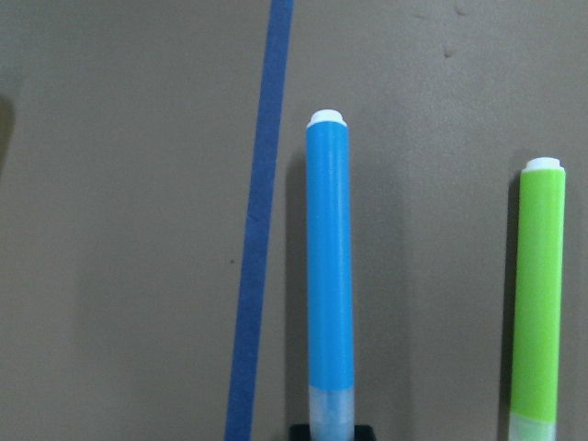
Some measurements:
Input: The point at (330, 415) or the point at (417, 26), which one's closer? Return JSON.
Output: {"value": "point at (330, 415)"}
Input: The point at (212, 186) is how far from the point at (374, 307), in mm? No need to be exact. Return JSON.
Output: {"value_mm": 83}
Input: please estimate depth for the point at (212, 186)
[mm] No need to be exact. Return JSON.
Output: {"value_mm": 178}
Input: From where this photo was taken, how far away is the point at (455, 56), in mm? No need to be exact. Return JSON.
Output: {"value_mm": 184}
